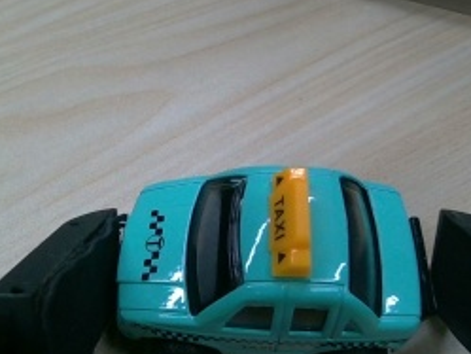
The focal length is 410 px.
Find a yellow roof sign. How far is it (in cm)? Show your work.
Location: (290, 228)
Edge pixels: (290, 169), (290, 275)
Size in pixels = 275 - 169 = 106 px
True size ~ 1.8 cm
Depth = focal length * true size / size in pixels = 410 * 1.8 / 106 = 7.0 cm
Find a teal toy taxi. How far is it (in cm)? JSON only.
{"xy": [271, 269], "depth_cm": 6.5}
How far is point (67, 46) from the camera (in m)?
0.145
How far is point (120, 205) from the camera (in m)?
0.116
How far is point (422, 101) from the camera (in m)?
0.133
